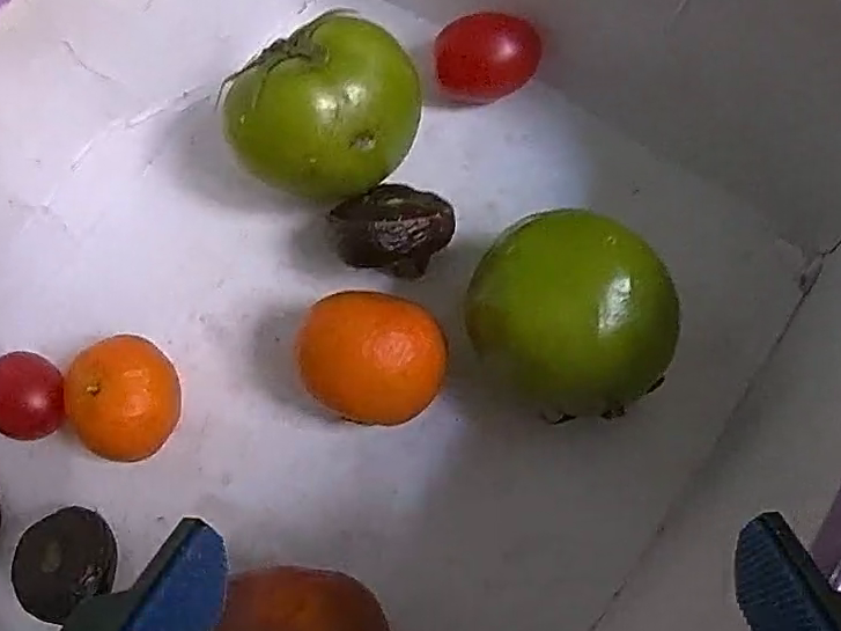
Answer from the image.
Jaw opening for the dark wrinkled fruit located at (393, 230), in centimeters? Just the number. 3.0
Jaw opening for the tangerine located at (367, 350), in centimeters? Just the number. 4.7
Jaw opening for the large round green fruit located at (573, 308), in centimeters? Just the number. 6.5
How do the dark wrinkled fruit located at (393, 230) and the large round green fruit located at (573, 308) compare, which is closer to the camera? large round green fruit
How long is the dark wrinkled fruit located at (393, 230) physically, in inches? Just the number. 1.7
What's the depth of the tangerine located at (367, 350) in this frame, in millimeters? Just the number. 209
